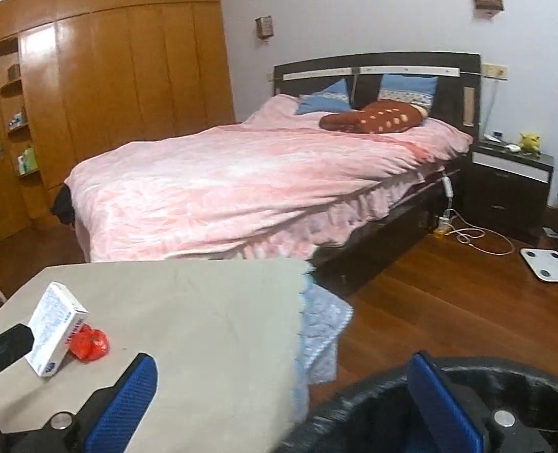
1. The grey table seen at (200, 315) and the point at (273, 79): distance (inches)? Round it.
Around 119 in, point to point.
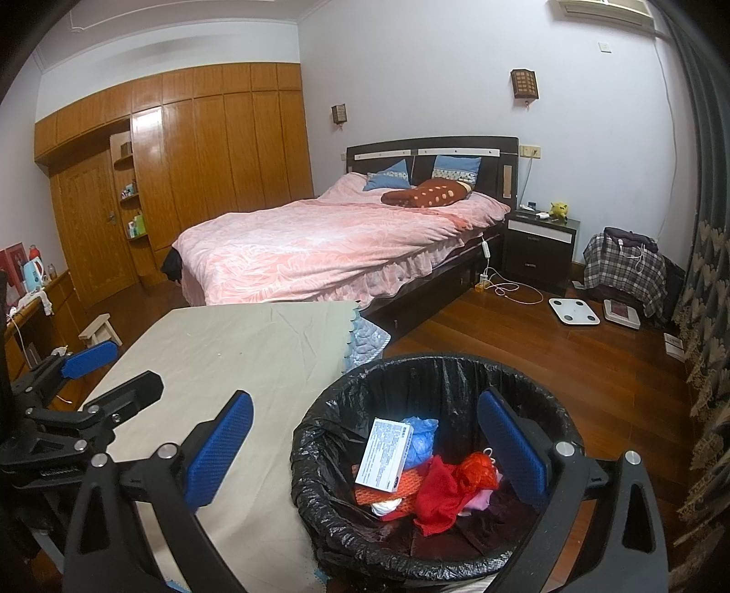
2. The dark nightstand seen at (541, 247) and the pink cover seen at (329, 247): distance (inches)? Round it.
Around 54 in, point to point.
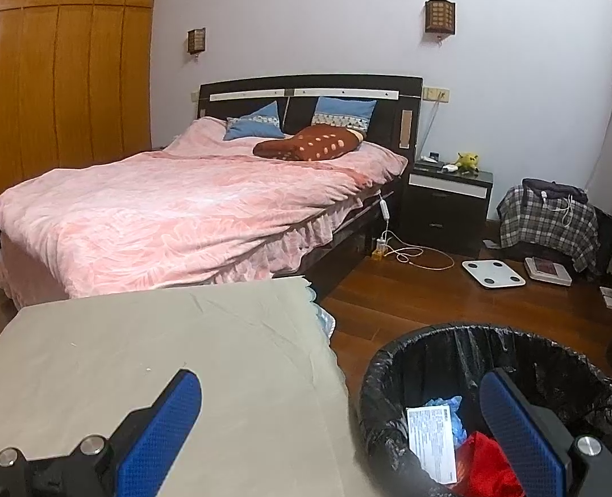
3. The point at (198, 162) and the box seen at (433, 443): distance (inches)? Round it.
Around 66 in, point to point.
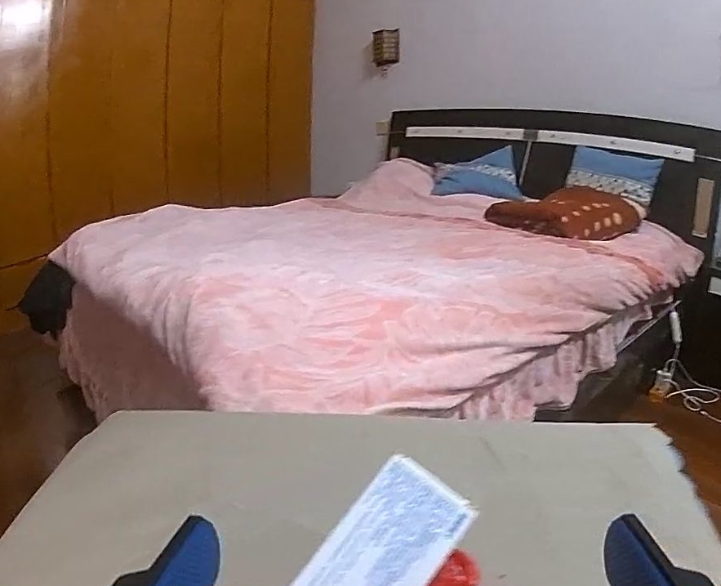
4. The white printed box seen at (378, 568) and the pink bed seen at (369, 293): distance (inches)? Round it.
Around 23 in, point to point.
